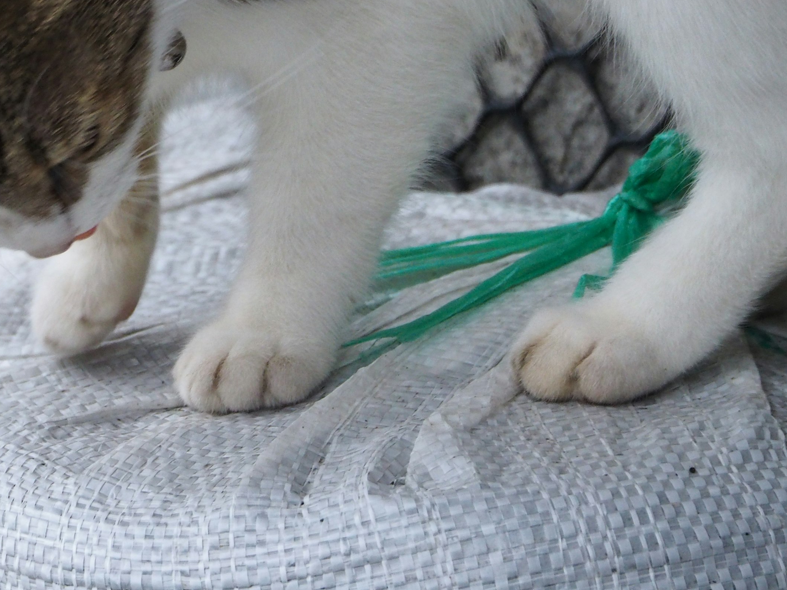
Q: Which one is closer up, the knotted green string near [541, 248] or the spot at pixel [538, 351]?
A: spot at pixel [538, 351]
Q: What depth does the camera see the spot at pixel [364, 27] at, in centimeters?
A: 40.4
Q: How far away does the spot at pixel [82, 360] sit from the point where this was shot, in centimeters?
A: 43.0
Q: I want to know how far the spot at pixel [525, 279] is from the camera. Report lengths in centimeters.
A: 44.4
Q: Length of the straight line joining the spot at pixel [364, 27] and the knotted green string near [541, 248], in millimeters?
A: 81
